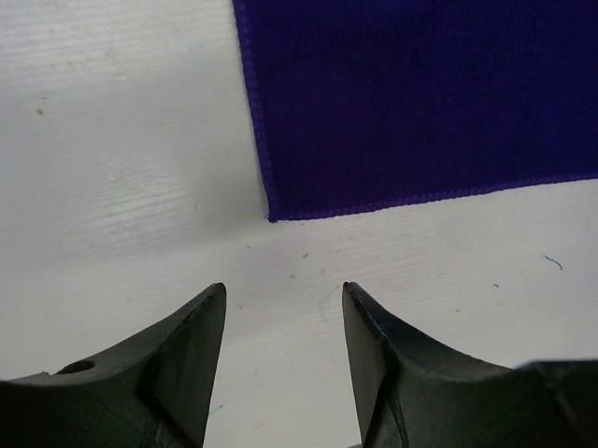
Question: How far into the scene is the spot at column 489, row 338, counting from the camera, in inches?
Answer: 10.9 in

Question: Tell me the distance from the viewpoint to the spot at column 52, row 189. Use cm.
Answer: 17.3 cm

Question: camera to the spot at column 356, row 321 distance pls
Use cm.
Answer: 11.4 cm

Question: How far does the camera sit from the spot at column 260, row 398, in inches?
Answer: 10.0 in

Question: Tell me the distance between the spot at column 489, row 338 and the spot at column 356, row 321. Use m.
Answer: 0.214 m

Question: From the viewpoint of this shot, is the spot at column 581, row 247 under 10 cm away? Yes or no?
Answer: no

